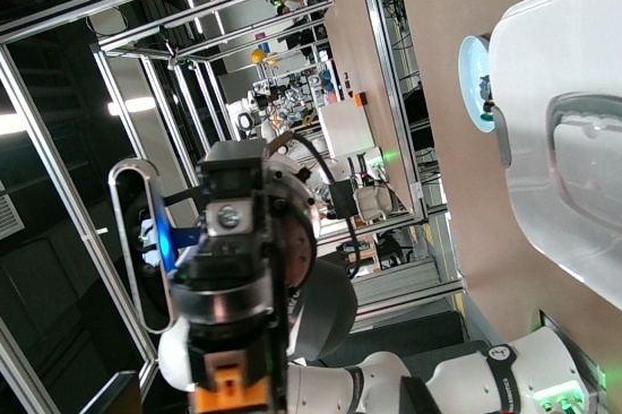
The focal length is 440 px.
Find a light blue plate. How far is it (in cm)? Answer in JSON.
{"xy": [474, 66], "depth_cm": 84.3}
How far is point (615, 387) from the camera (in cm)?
67.7
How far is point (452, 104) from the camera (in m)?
1.083
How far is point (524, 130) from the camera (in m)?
0.406
